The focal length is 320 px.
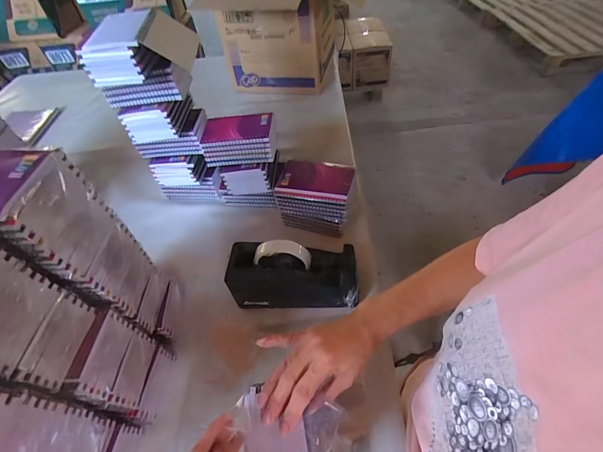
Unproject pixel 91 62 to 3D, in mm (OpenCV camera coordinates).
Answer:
(-311, -243, 493)

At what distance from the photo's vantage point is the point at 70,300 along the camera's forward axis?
0.35 meters

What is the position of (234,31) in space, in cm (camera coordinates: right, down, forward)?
(-17.8, -52.5, 88.4)

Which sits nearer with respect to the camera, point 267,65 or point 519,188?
point 267,65

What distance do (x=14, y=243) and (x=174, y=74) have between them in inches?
14.67

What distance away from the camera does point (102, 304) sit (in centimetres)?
38.8

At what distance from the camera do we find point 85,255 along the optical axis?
0.35m

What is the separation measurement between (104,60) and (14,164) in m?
0.27

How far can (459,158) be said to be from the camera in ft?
6.16

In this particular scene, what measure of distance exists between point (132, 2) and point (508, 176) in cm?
196.3

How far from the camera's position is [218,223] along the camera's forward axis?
702 millimetres

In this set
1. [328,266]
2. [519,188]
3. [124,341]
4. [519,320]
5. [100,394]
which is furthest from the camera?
[519,188]

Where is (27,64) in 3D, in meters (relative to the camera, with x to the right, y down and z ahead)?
(-1.365, -0.807, 1.672)

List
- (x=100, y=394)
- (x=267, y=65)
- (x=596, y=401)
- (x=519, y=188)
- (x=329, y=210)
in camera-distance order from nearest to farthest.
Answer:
(x=596, y=401), (x=100, y=394), (x=329, y=210), (x=267, y=65), (x=519, y=188)

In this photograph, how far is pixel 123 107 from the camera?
57.6cm

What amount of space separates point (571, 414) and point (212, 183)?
25.96 inches

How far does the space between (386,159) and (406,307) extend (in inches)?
66.06

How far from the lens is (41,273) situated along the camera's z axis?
0.32 metres

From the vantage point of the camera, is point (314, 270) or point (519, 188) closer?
point (314, 270)

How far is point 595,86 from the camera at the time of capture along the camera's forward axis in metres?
1.14

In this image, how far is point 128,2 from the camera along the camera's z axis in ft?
4.94

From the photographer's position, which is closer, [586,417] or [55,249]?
[586,417]

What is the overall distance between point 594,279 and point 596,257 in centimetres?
1.5
